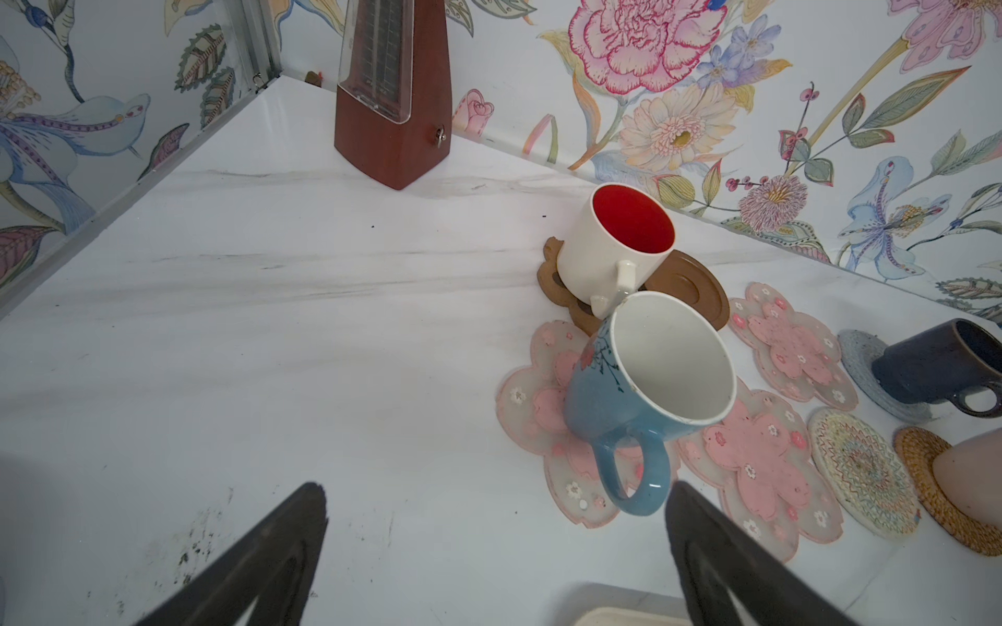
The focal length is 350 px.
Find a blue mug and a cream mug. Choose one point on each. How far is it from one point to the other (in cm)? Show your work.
Blue mug: pixel (683, 389), depth ~ 23.2 cm
Cream mug: pixel (634, 253), depth ~ 28.0 cm
Difference in the image plane ~ 9.2 cm
Depth difference = 28.0 - 23.2 = 4.8 cm
Total distance = sqrt(difference in the image plane**2 + depth difference**2) = sqrt(9.2**2 + 4.8**2) = 10.4 cm
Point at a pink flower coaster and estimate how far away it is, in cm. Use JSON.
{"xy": [749, 455], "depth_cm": 30.8}
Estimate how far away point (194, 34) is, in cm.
37.8
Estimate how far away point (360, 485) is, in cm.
22.4
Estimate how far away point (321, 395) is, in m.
0.247
